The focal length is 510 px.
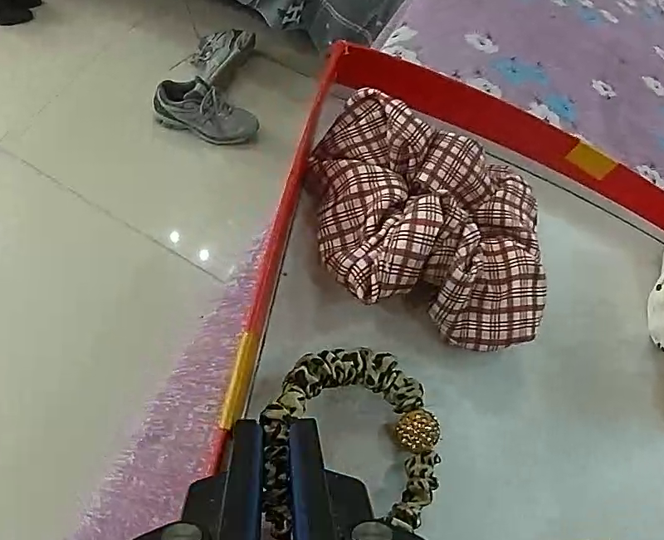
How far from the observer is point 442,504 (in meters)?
0.144

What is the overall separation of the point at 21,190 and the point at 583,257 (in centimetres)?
113.6

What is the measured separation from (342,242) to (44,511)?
0.873 metres

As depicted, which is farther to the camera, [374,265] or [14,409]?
[14,409]

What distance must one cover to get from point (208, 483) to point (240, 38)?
1.351m

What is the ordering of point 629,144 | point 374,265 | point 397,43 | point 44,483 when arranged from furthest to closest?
point 44,483 > point 629,144 > point 397,43 > point 374,265

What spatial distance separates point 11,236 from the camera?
0.937m

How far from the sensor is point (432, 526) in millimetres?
140

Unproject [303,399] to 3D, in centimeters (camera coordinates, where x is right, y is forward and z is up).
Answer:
(-0.7, 13.5, -3.5)

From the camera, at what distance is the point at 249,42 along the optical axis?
4.165 ft

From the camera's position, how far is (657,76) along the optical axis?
35.6 cm

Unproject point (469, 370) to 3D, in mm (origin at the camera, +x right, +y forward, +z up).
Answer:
(47, 167, -33)

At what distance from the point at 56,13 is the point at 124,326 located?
3.538ft

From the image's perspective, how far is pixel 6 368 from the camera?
0.817 m

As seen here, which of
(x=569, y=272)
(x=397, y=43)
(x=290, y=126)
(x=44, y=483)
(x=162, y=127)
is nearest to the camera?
(x=569, y=272)

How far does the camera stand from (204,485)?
9.4 centimetres

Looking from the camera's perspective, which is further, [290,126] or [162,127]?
[290,126]

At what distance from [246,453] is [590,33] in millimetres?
408

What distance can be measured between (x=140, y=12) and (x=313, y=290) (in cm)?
152.5

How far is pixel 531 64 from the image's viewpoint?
28.6 centimetres

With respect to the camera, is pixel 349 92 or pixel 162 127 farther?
pixel 162 127

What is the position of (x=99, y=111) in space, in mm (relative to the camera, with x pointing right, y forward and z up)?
(-566, 1133, 402)

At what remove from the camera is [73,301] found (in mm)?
911
